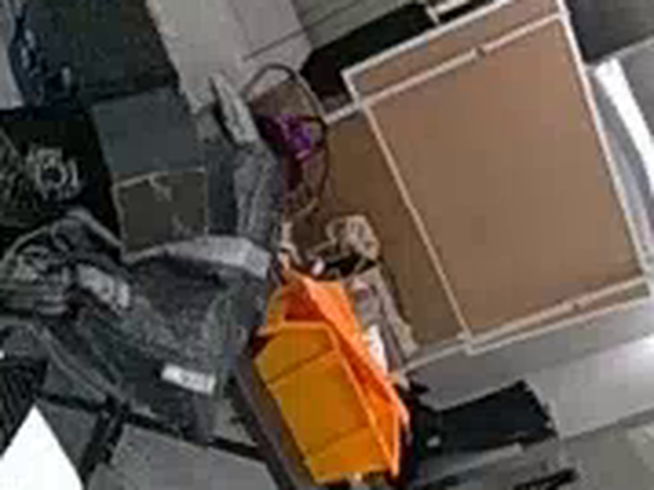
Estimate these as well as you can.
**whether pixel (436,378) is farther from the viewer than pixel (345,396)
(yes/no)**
yes

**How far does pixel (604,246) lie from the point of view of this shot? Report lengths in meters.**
3.63 m, roughly.

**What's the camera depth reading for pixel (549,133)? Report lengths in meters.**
Pixel (549,133) sits about 3.52 m away.

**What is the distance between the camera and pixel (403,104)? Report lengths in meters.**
3.51 m, roughly.

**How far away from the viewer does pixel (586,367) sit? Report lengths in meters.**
Somewhere near 4.83 m.

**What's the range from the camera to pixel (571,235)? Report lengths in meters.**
Depth: 3.62 m.

